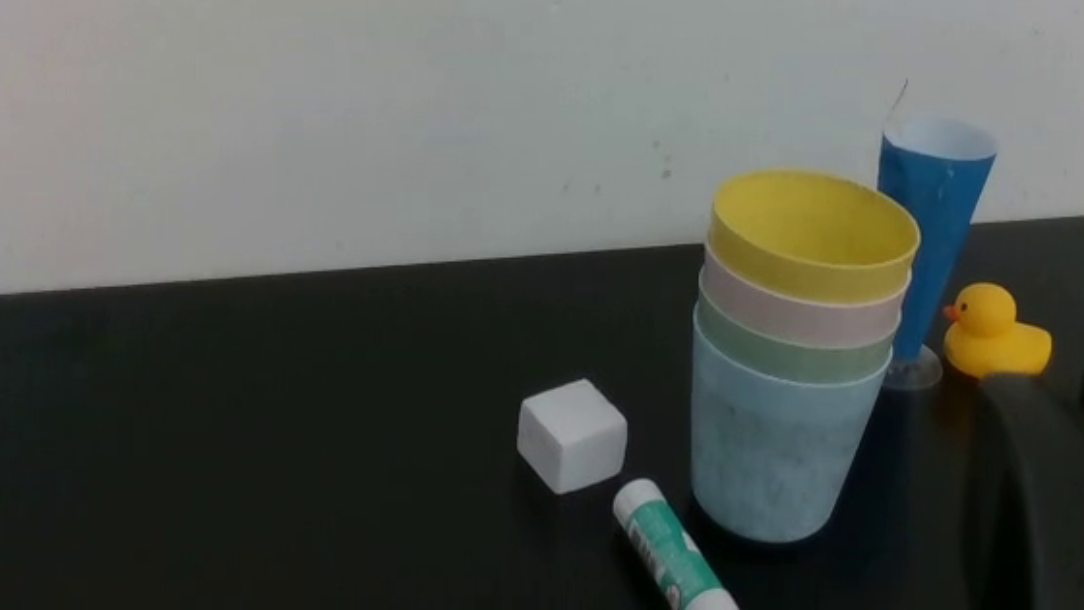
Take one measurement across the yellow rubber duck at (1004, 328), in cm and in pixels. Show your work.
Actual span ~ 4.9 cm
Endpoints: (948, 331), (1039, 327)
Span in pixels = sqrt((1039 - 948)**2 + (331 - 327)**2) = 91 px
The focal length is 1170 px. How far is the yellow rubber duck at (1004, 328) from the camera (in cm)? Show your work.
Depth = focal length * actual span / span in pixels = 1170 * 4.9 / 91 = 63.0 cm
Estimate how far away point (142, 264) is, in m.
0.62
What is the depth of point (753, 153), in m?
0.73
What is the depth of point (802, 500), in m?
0.46
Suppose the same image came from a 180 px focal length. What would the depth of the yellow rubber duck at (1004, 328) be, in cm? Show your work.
Depth = focal length * actual span / span in pixels = 180 * 4.9 / 91 = 9.7 cm
